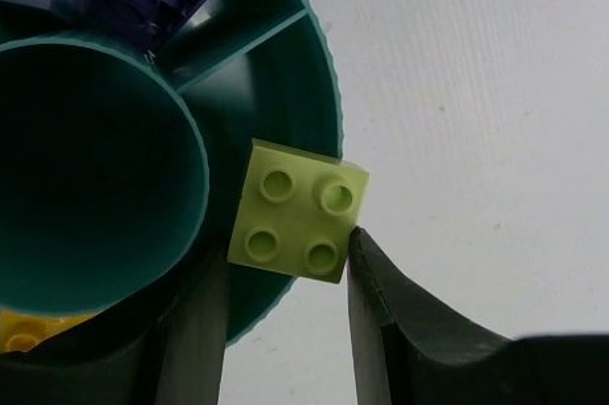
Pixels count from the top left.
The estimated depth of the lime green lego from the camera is 5 inches.
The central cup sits 4 inches from the gripper's fingertips.
